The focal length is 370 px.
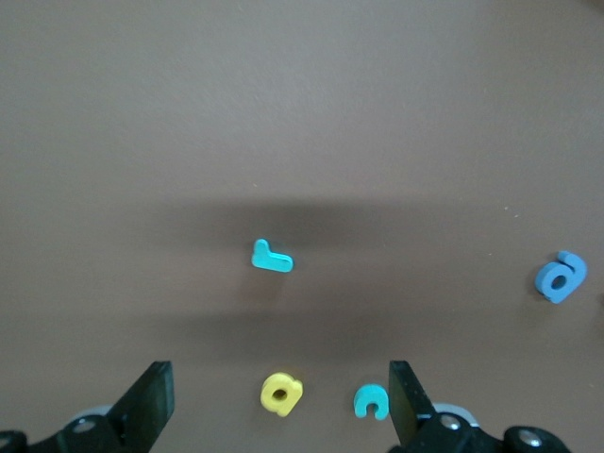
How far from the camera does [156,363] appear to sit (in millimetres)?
144

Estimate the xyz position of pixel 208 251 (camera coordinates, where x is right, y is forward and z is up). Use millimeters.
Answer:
(-62, 233, -13)

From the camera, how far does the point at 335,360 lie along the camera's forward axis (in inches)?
10.01

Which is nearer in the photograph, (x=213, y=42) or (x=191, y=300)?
(x=213, y=42)

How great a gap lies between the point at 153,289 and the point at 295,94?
152 millimetres

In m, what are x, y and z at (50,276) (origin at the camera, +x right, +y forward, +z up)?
(-0.161, 0.230, -0.029)

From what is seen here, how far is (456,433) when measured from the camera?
0.323 feet

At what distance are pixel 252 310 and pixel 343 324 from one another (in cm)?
6.3

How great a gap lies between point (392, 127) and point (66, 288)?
0.229 m

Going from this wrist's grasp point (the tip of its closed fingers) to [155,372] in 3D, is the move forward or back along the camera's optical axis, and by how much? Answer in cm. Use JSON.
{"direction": "back", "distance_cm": 2.8}

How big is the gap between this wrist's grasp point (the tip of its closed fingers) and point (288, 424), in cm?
12.5

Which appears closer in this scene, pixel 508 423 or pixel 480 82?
pixel 480 82

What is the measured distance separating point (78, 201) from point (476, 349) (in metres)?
0.283

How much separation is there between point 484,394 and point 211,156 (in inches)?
10.07

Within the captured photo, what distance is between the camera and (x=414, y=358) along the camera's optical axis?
0.847ft

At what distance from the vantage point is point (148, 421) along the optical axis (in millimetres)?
127

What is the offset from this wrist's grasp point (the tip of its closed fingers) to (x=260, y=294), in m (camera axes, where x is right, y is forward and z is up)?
(-0.019, 0.077, 0.020)

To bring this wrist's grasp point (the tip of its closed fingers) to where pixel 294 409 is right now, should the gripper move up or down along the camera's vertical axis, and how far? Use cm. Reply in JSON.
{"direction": "down", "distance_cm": 6.5}

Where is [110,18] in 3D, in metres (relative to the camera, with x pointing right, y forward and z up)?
(-0.109, 0.203, 0.119)

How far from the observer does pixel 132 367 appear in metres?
0.245

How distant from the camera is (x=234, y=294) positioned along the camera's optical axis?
240 millimetres

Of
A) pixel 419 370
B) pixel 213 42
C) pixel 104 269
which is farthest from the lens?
pixel 419 370

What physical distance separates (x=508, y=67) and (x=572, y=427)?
27.0 cm

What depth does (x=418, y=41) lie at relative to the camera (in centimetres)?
21.6

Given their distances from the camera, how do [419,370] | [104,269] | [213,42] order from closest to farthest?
1. [213,42]
2. [104,269]
3. [419,370]

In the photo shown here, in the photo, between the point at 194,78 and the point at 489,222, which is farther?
the point at 489,222

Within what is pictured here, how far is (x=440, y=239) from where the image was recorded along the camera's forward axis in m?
0.242
